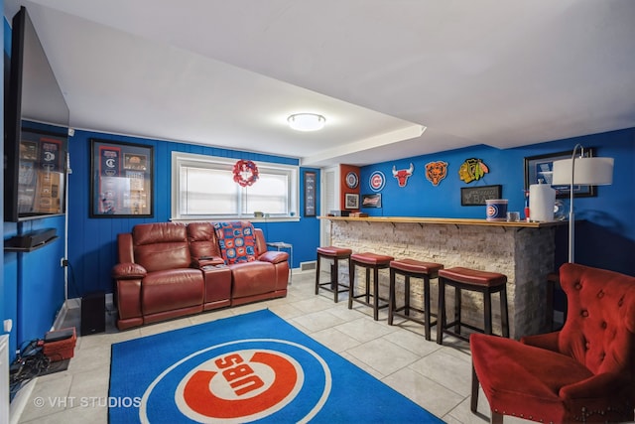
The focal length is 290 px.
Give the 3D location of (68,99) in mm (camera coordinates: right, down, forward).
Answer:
(-2413, -1088, 2818)

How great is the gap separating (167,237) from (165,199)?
683 mm

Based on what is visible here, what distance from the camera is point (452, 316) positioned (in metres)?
3.28

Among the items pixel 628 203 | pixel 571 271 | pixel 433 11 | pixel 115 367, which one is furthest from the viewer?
pixel 628 203

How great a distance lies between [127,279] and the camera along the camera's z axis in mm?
3109

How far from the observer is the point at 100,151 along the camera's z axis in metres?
3.93

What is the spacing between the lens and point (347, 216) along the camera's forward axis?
4.24 meters

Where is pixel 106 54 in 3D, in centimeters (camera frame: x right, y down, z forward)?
(-145, -108, 200)

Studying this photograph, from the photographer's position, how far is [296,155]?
558 cm

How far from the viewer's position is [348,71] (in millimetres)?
1810

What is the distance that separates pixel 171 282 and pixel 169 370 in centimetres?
124

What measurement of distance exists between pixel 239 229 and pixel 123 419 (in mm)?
3040

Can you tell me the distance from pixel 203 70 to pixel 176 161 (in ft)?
8.80

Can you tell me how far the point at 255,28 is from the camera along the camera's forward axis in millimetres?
1379

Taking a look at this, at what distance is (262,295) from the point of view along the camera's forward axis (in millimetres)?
4027

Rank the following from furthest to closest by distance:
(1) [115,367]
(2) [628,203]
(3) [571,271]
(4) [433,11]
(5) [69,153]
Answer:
(5) [69,153] > (2) [628,203] > (1) [115,367] > (3) [571,271] > (4) [433,11]

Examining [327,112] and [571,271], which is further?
[327,112]

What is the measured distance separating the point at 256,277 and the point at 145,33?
3.07 meters

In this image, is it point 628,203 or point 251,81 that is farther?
point 628,203

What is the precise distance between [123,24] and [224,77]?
3.32 feet

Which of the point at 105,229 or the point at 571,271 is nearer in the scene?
the point at 571,271

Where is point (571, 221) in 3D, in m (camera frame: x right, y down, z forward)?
(2.07, 0.08, 2.36)

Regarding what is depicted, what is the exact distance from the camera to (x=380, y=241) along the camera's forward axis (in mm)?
4043
